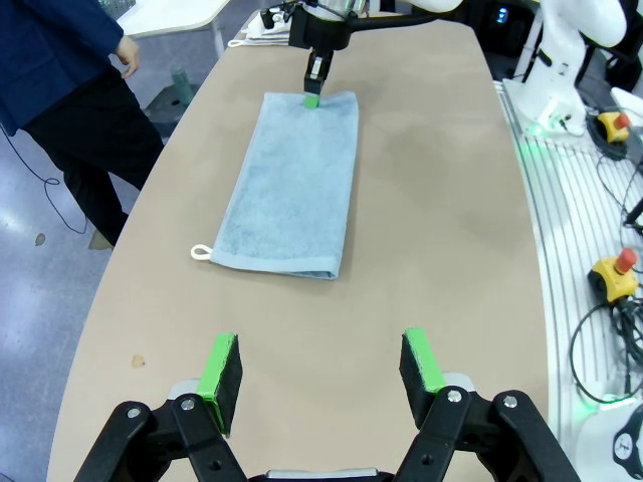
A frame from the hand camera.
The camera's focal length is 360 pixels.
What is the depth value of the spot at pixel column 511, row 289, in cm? 42.4cm
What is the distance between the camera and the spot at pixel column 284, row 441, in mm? 345mm
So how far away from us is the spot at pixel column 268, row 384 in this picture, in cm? 37.8cm
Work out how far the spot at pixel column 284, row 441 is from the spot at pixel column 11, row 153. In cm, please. 294.6cm
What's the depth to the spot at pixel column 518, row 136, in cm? 77.2cm
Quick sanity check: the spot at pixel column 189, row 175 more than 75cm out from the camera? no
